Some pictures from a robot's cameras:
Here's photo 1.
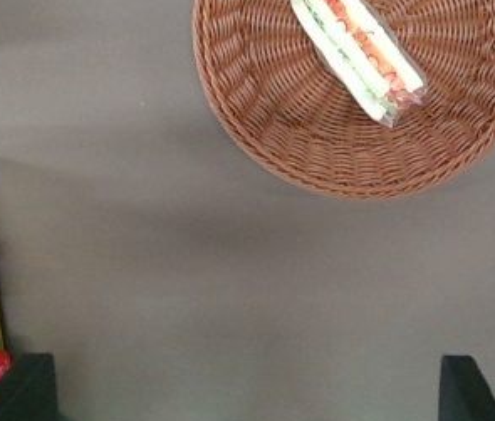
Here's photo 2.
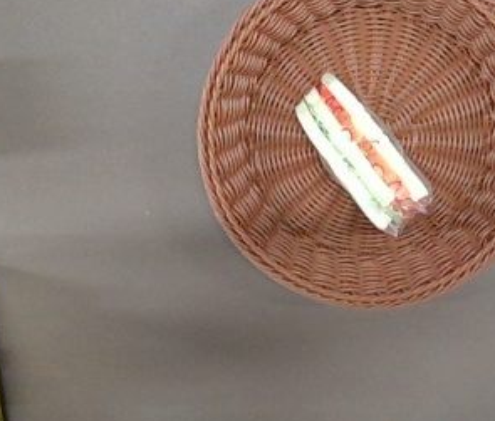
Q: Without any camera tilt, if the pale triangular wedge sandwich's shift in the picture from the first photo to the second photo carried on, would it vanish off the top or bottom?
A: bottom
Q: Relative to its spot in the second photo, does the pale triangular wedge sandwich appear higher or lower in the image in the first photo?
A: higher
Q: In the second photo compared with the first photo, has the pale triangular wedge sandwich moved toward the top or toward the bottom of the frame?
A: toward the bottom
